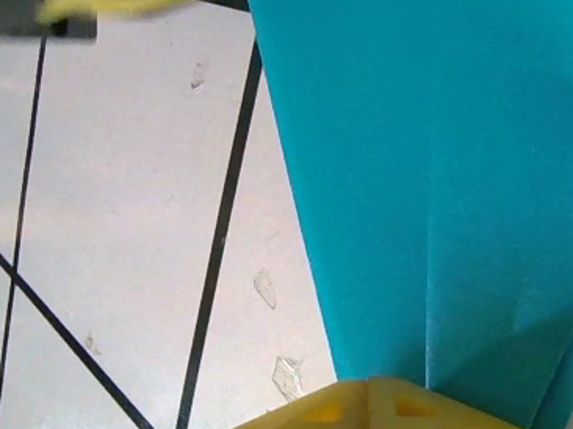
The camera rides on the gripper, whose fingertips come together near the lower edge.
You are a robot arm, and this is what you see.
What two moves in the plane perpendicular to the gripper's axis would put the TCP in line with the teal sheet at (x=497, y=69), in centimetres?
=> right: 1.6 centimetres, then up: 5.0 centimetres
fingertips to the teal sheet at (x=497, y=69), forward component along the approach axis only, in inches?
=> 0.4 inches
